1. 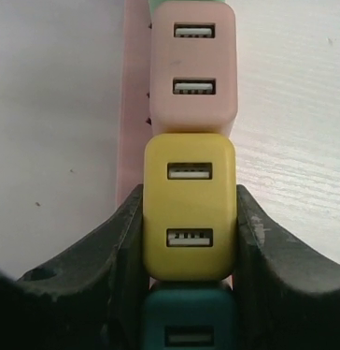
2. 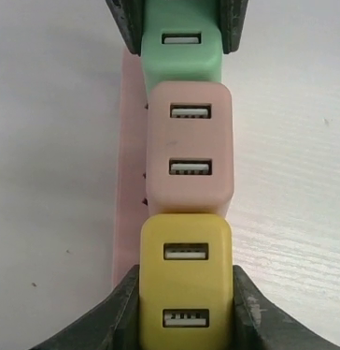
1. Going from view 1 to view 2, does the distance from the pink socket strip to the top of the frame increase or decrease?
Increase
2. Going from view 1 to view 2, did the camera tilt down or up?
Up
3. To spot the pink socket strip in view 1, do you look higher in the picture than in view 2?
Yes
